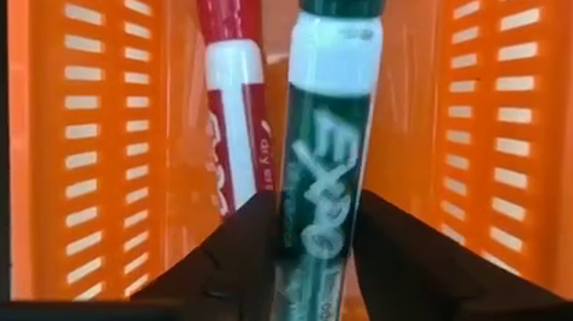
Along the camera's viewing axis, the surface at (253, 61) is 124 millimeters out.
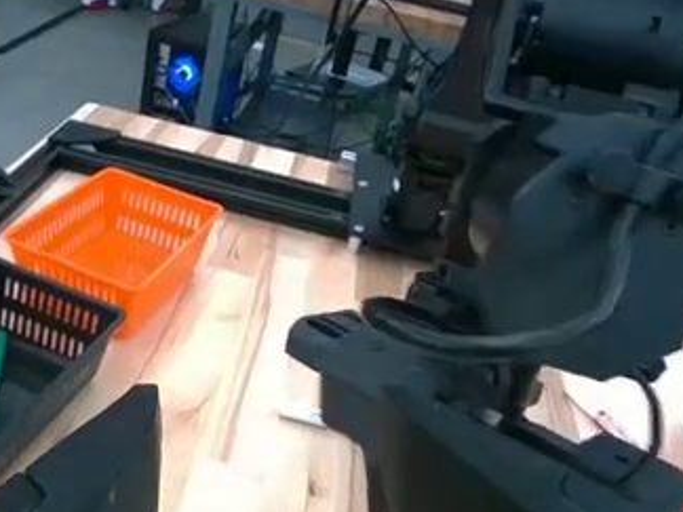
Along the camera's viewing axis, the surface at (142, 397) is 95 millimeters out.
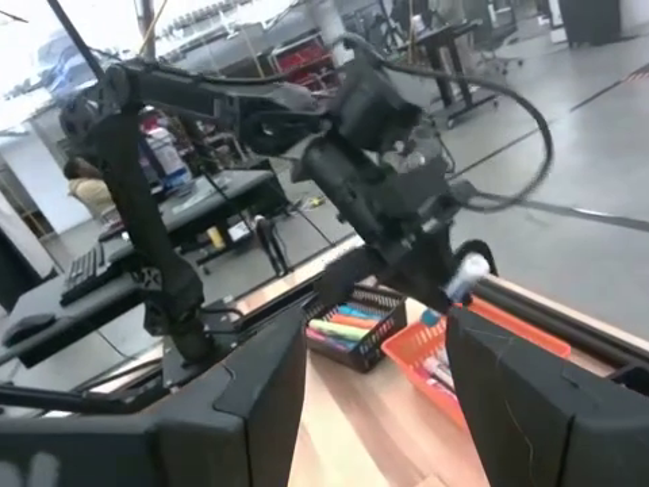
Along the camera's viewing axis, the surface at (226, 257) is 3621 millimeters out.
